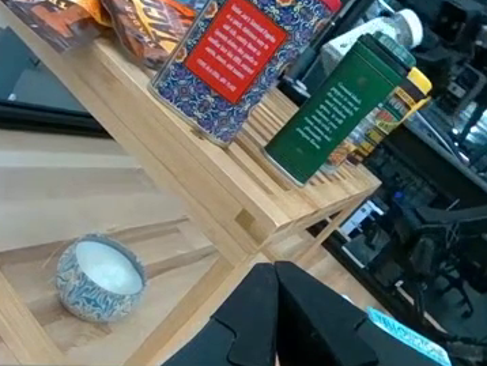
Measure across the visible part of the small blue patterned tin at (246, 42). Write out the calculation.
Actual span ≈ 4.2 cm
Endpoints: (204, 7), (280, 70)
Span in the image = sqrt((280 - 204)^2 + (70 - 7)^2) = 99 px
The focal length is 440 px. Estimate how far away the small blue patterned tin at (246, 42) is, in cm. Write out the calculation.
Distance = focal length * actual span / span in the image = 440 * 4.2 / 99 = 18.7 cm
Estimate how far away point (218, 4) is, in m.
0.19
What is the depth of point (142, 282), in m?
0.32
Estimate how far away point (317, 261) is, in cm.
64.2
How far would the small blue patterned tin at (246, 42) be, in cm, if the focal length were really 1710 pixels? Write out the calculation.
Distance = focal length * actual span / span in the image = 1710 * 4.2 / 99 = 72.5 cm
